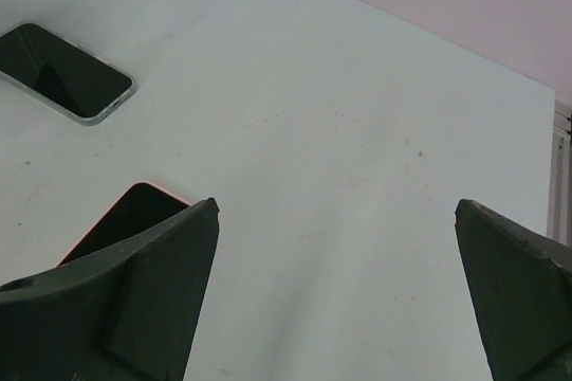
### Looking at the image, how far left or right of the fingertips is the phone at (37, 60), in m? Positive means right.
-0.321

